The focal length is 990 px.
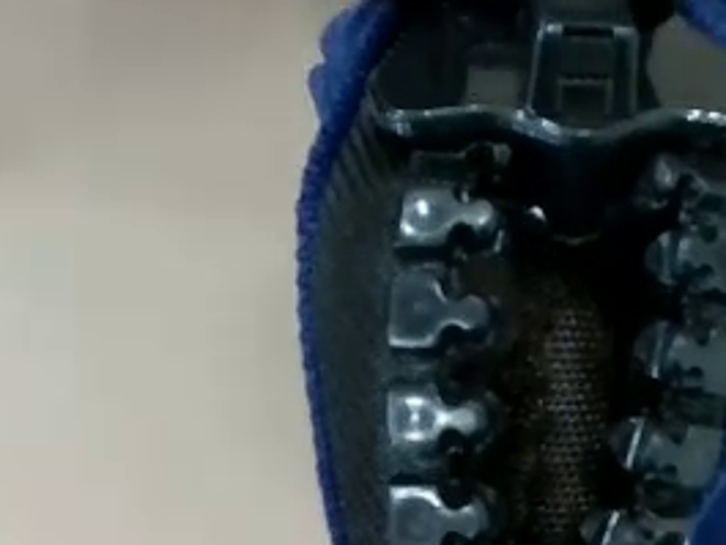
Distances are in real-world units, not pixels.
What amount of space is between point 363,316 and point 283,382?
1.044ft

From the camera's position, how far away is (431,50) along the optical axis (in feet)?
0.29

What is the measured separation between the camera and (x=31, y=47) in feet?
1.26

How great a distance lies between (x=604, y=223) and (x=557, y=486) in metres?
0.02

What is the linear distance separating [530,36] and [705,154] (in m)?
0.02

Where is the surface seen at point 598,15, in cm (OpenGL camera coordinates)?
(2.1, 2.3, -8.5)

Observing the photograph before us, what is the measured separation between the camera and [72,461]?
1.369ft

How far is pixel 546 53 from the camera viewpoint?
84 millimetres

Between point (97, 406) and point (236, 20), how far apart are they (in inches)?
6.63

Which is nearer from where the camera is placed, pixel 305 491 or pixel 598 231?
pixel 598 231

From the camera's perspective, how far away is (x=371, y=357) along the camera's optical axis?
8.1cm

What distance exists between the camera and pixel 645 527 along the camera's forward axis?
3.14 inches

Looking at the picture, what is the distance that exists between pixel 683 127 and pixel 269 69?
30.5 centimetres

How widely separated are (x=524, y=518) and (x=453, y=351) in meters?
0.02

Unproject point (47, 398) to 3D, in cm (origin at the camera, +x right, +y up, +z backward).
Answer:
(-13.6, -5.2, -41.3)

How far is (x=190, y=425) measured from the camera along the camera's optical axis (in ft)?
1.33

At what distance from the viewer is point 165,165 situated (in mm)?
385

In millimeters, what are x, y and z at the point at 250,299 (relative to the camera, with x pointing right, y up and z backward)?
(-45, -10, -391)

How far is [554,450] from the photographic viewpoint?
0.273ft
